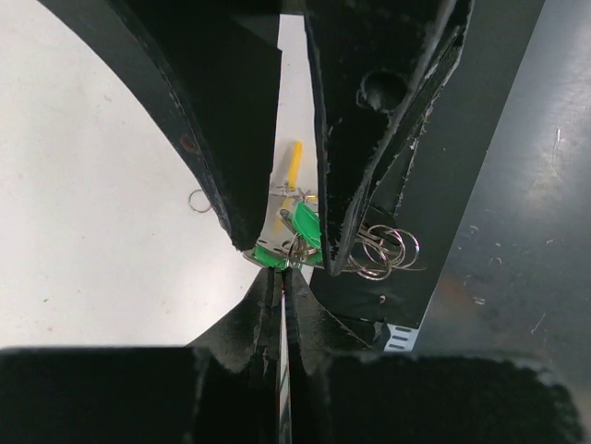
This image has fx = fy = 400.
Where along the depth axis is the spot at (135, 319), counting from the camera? 0.432 m.
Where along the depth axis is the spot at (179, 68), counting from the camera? 0.083 m.
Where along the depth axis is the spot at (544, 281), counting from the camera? 0.419 m.
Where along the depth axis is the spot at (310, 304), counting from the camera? 0.104 m.
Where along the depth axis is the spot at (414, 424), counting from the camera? 0.030 m.
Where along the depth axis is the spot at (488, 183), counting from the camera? 0.392 m.
